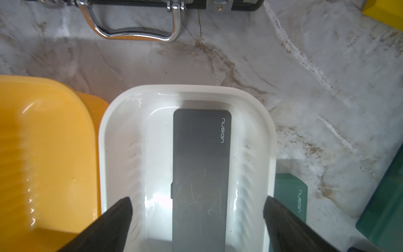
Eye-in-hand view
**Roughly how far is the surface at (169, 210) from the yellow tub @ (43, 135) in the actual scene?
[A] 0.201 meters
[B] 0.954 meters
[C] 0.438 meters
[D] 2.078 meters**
A

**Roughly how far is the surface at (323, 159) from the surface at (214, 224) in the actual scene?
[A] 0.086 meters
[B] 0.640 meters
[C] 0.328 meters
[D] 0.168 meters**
D

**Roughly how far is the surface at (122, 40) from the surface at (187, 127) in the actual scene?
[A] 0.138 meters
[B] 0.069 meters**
A

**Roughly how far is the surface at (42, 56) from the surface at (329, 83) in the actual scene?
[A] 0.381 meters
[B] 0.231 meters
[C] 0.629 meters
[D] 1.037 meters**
A

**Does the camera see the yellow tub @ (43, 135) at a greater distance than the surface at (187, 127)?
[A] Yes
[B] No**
A

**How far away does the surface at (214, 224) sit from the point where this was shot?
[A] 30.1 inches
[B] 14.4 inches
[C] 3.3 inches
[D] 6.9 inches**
D

